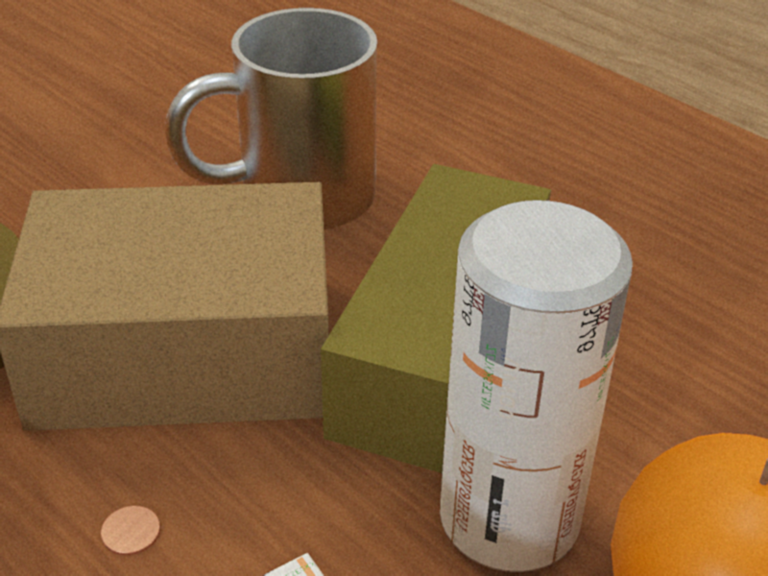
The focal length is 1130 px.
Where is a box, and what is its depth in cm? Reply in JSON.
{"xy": [167, 306], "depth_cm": 43.4}
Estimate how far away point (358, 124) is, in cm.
54.1
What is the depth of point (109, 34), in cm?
72.4
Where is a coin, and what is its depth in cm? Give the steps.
Pixel: (131, 530)
Edges: (101, 536), (159, 524)
Size in the image = sqrt((159 - 101)^2 + (536 - 524)^2) = 59 px
True size: about 2.2 cm
Distance from the camera = focal length * true size / size in the image = 1130 * 2.2 / 59 = 42.1 cm
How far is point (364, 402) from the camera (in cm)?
43.9
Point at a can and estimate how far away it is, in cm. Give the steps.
Pixel: (529, 379)
Edges: (451, 370), (605, 401)
Size in the image = sqrt((605 - 451)^2 + (401 - 370)^2) = 157 px
True size: about 5.1 cm
Distance from the camera = focal length * true size / size in the image = 1130 * 5.1 / 157 = 36.7 cm
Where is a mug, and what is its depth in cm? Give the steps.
Pixel: (295, 108)
Edges: (167, 117), (375, 119)
Size in the image = sqrt((375 - 167)^2 + (119 - 117)^2) = 208 px
True size: about 10.0 cm
Distance from the camera = focal length * true size / size in the image = 1130 * 10.0 / 208 = 54.3 cm
